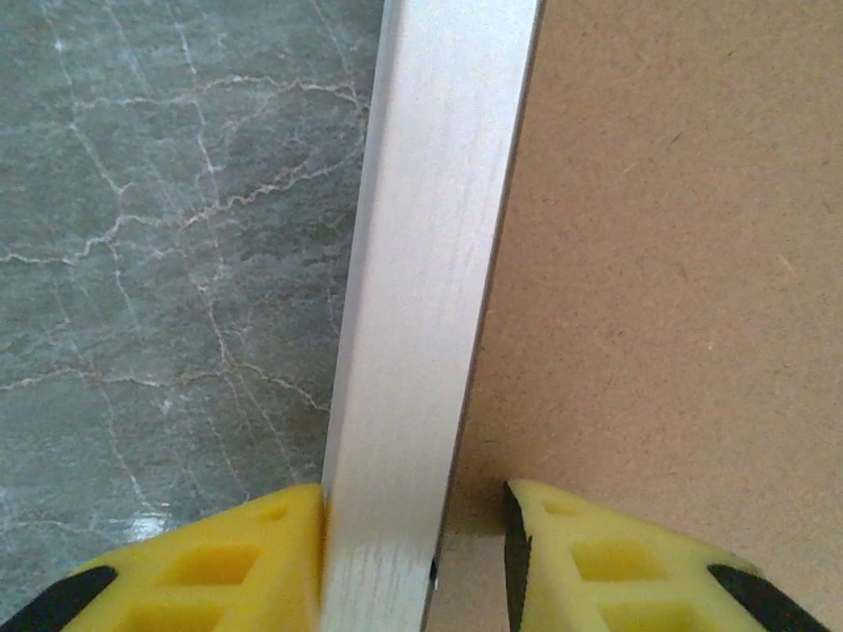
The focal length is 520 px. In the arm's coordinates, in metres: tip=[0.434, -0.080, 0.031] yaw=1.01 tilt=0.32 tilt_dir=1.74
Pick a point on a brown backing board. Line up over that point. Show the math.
Brown backing board: at (660, 361)
Where the gripper would land: (421, 509)
Gap right in the picture ≈ 0.053 m
Gap up in the picture ≈ 0.020 m
Picture right, in the arm's axes = (cos(yaw), sin(yaw)) = (cos(1.01), sin(1.01)) = (0.532, 0.847)
Picture up, in the arm's axes = (-sin(yaw), cos(yaw)) = (-0.847, 0.532)
Move = gap right × picture right + gap up × picture up = 0.053 × (0.532, 0.847) + 0.020 × (-0.847, 0.532) = (0.011, 0.056) m
Target = tip + move = (0.434, -0.080) + (0.011, 0.056) = (0.445, -0.024) m
Length of the move = √(0.011² + 0.056²) = 0.057 m
Lined up to begin with (within 0.02 m)? 0.057 ≥ 0.02, so no
